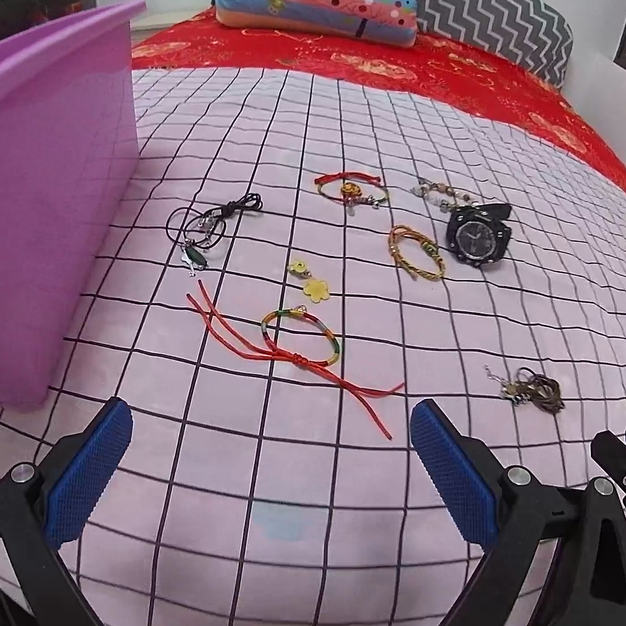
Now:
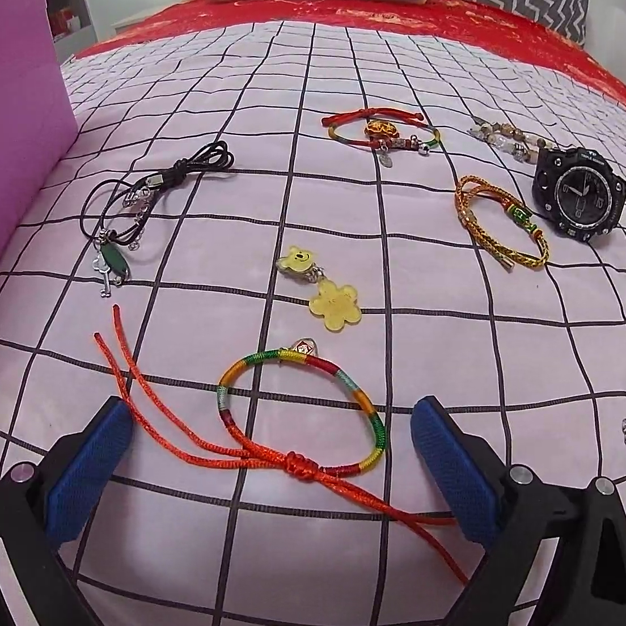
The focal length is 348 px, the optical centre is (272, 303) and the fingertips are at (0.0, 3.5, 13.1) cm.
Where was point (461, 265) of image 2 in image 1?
[386, 275]
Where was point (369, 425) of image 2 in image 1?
[332, 343]
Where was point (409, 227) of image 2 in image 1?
[358, 254]
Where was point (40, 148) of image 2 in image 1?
[120, 170]
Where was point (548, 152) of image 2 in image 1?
[456, 210]
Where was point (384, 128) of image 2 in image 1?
[352, 190]
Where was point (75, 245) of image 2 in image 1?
[165, 245]
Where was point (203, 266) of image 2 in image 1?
[247, 264]
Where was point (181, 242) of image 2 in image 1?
[234, 251]
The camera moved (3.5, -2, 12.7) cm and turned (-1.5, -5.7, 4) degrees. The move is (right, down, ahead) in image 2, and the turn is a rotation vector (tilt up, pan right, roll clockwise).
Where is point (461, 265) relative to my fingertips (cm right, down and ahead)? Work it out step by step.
In image 1: (386, 275)
Lens distortion: too large to triangulate
Estimated depth ≈ 13.6 cm
Right of the camera ≈ 8.3 cm
Down from the camera ≈ -1.7 cm
From the fingertips = (right, down, depth) - fingertips = (8.3, -1.7, 13.6) - (0.0, 3.5, 13.1) = (8.3, -5.2, 0.5) cm
Between the fingers? no
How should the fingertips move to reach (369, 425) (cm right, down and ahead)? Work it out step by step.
In image 1: (332, 343)
Lens distortion: small
Corrected for the turn = (332, 343) rotated by (1.5, 5.7, -4) degrees = (371, 329)
Disparity in y = 329 - 425 = -96 px
Pixels from centre = 329 - 303 = 26 px
Depth = (focal length * move down - pixels from centre * move ahead) / disparity = (348 * (-2) - 26 * 12.7) / (-96) = (-696 - 330.2) / (-96) = -1026.2 / (-96) = 10.7 cm
Right of the camera ≈ 3.2 cm
Down from the camera ≈ 4.1 cm
From the fingertips = (right, down, depth) - fingertips = (3.2, 4.1, 10.7) - (0.0, 3.5, 13.1) = (3.2, 0.6, -2.4) cm
Between the fingers? maybe
